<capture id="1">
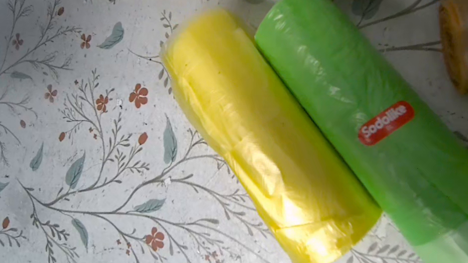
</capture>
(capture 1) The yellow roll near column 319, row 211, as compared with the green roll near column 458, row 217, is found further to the left in the image.
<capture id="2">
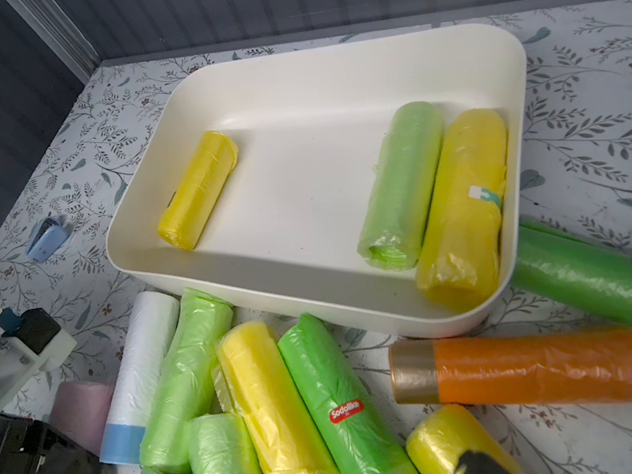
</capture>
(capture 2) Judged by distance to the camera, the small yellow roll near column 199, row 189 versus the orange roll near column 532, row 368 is farther.
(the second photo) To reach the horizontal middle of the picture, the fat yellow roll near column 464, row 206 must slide left.
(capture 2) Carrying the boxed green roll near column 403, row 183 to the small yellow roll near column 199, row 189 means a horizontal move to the left in the frame.
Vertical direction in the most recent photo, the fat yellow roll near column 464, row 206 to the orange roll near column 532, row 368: down.
